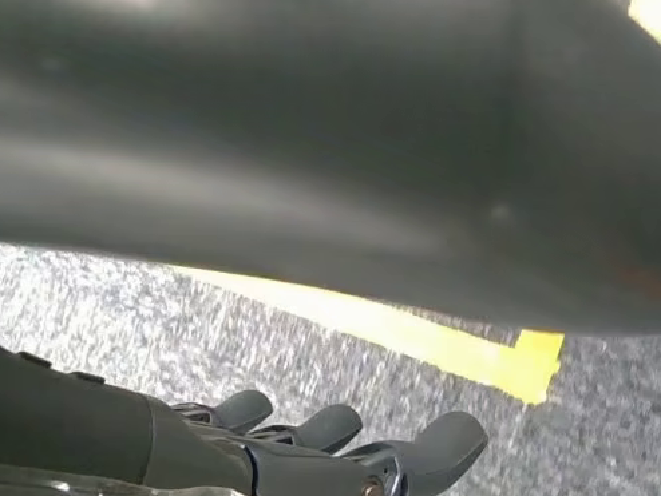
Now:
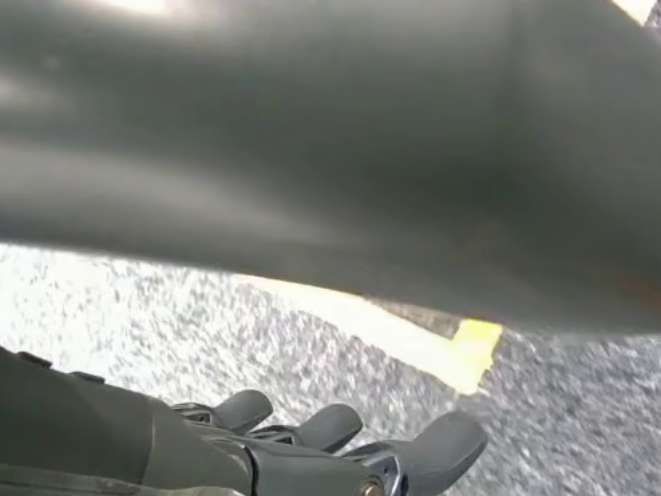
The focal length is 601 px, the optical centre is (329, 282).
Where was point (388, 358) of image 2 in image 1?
[444, 374]
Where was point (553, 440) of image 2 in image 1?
[641, 445]
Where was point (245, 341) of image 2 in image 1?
[285, 373]
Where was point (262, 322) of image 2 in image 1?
[303, 350]
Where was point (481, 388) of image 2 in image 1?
[551, 395]
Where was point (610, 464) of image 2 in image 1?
out of view
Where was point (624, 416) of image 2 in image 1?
out of view
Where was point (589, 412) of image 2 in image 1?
out of view
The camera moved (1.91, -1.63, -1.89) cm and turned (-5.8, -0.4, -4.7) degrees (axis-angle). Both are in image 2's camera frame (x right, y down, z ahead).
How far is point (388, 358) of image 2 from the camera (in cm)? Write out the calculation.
Match in image 1: (444, 374)
Lens distortion: small
Without the rotation = (444, 374) rotated by (5.8, 0.4, 4.7) degrees = (442, 322)
Parallax in x = 442 - 388 = 54 px
Pixels from centre = 442 - 329 = 113 px
Depth = (focal length * move right - pixels from centre * move ahead) / parallax = (601 * 1.91 - 113 * (-1.89)) / 54 = (1147.91 - (-213.57)) / 54 = 1361.48 / 54 = 25.2 cm
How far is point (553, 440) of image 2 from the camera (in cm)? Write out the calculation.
Match in image 1: (641, 445)
Lens distortion: small
Without the rotation = (641, 445) rotated by (5.8, 0.4, 4.7) degrees = (627, 406)
Parallax in x = 627 - 553 = 74 px
Pixels from centre = 627 - 329 = 298 px
Depth = (focal length * move right - pixels from centre * move ahead) / parallax = (601 * 1.91 - 298 * (-1.89)) / 74 = (1147.91 - (-563.22)) / 74 = 1711.13 / 74 = 23.1 cm
